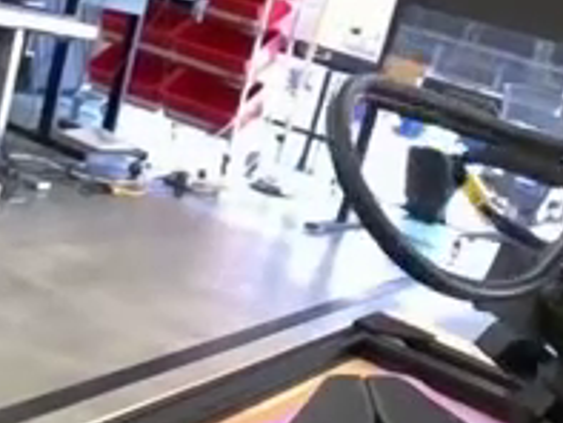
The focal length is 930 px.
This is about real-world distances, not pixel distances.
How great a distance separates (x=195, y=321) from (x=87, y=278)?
1.429 feet

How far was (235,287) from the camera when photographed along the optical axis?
363.9 cm

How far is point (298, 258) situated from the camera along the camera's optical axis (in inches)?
166.52

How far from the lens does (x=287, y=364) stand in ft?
2.267

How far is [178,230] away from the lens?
420.0cm

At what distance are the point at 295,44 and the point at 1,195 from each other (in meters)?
1.616

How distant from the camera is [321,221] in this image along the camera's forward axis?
16.118 feet

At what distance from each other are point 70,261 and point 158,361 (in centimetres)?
82.1

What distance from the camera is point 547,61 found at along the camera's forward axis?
431.8 cm

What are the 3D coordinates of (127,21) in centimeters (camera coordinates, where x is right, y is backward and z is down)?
(-77.0, -470.6, -94.4)

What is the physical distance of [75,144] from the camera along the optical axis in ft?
15.865

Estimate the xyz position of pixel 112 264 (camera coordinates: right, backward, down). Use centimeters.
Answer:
(-63.2, -349.0, 20.3)

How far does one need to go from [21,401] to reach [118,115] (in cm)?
287.9

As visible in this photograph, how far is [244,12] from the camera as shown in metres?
4.617

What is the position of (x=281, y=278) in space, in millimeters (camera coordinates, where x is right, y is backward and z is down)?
(2, -3863, 284)

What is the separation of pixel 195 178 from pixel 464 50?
152.0 cm

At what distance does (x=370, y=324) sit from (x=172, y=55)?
4056 millimetres

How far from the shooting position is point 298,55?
4651 millimetres
